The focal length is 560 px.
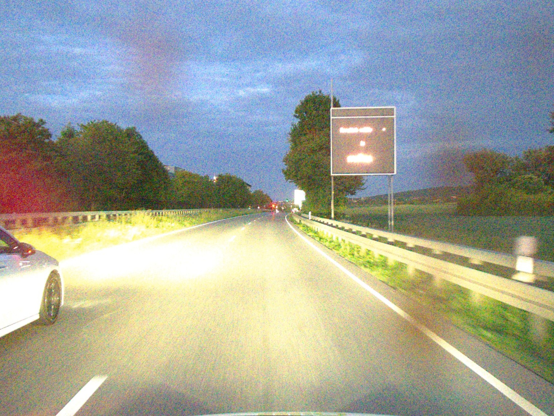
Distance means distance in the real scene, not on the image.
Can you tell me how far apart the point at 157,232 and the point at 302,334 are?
2275cm

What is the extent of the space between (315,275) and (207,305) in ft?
14.8

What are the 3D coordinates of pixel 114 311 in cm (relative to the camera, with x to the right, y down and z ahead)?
(-235, 142, 805)

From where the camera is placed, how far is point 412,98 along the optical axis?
3101cm

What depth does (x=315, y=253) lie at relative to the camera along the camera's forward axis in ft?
61.7

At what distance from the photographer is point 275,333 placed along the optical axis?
6.82 meters

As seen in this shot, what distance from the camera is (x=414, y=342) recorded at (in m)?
6.46

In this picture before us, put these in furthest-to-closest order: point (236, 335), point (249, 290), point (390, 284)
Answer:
point (390, 284), point (249, 290), point (236, 335)

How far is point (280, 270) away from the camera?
44.6ft

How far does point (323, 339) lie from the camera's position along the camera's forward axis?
6.58 metres

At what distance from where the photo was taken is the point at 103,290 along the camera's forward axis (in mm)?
9926

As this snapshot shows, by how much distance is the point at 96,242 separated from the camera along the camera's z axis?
19.5 metres

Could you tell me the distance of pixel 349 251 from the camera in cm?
1912

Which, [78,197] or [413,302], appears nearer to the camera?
[413,302]

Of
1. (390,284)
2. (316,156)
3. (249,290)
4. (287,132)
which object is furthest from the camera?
(287,132)

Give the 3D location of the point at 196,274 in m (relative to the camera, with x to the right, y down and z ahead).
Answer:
(-1.82, 1.42, 12.58)

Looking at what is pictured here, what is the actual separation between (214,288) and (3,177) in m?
44.1

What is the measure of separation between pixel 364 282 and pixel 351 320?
3965mm

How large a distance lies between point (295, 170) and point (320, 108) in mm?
8176

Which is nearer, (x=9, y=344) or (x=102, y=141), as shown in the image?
(x=9, y=344)

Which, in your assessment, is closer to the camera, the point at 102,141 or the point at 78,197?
the point at 78,197

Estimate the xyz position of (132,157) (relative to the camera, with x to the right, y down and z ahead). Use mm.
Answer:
(-17577, -5807, 67926)

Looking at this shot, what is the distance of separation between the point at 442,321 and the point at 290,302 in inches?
98.3
